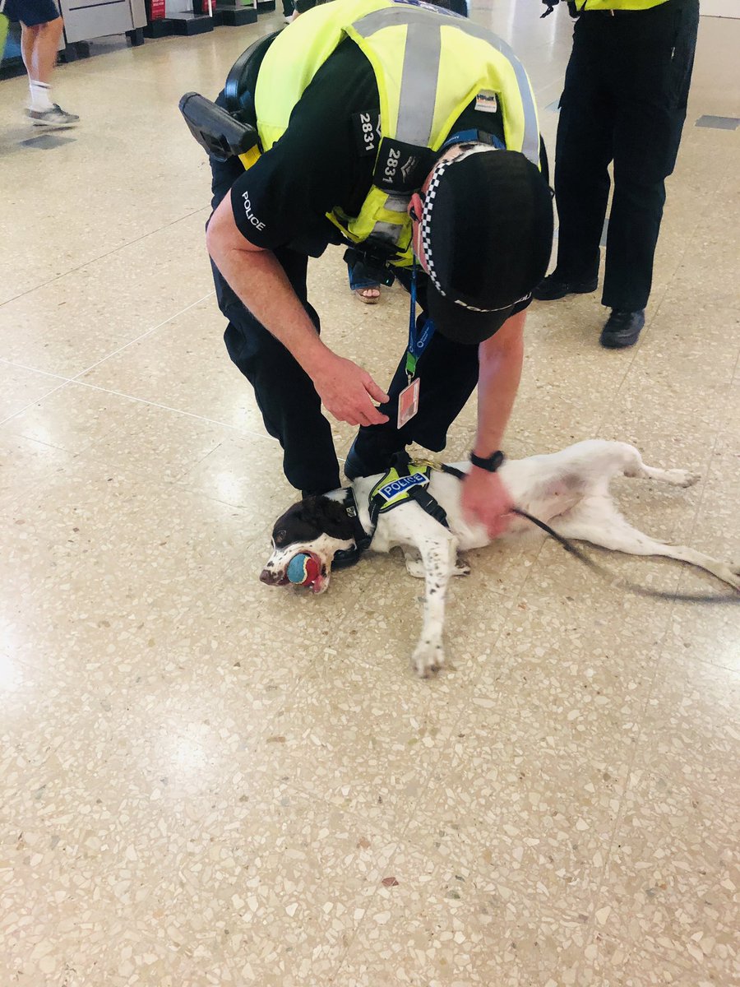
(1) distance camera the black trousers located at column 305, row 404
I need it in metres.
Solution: 1.8
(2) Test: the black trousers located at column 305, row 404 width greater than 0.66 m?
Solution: no
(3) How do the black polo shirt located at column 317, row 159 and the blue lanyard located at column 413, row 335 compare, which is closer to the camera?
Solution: black polo shirt
